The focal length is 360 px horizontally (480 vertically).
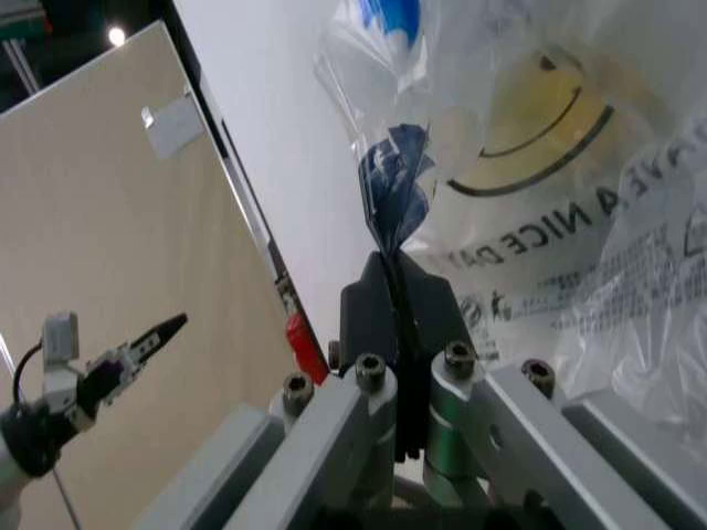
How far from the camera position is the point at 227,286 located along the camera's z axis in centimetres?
212.7

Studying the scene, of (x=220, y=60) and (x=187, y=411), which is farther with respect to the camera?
(x=187, y=411)

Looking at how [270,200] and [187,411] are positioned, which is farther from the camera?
[187,411]

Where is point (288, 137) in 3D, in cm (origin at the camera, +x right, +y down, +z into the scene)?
(-12.2, -19.7, 72.2)

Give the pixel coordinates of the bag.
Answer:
(530, 166)

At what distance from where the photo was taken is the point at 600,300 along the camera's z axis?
0.31 m

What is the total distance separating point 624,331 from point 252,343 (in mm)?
2021

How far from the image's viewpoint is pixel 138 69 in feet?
6.88

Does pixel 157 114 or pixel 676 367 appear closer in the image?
pixel 676 367

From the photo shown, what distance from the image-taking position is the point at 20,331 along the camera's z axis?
1886 millimetres

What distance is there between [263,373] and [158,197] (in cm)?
98.4

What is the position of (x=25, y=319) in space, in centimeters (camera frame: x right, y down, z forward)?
(-171.6, 20.3, 189.6)

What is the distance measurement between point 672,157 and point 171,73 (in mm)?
2430

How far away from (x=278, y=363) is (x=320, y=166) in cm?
163.3

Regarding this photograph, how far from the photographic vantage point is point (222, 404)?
2.05 meters

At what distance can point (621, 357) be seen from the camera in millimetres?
297

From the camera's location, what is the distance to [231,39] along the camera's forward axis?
2.543 ft

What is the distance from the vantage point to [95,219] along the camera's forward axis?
1996 mm
